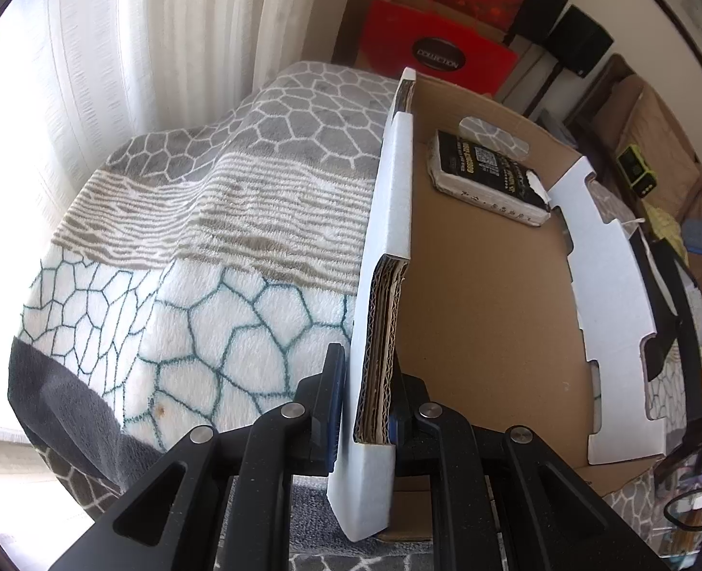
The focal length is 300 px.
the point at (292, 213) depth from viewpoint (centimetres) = 17
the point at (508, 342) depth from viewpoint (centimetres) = 16
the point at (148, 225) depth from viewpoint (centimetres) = 20
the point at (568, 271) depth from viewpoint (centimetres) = 20
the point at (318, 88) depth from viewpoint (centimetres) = 24
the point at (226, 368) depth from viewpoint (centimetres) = 12
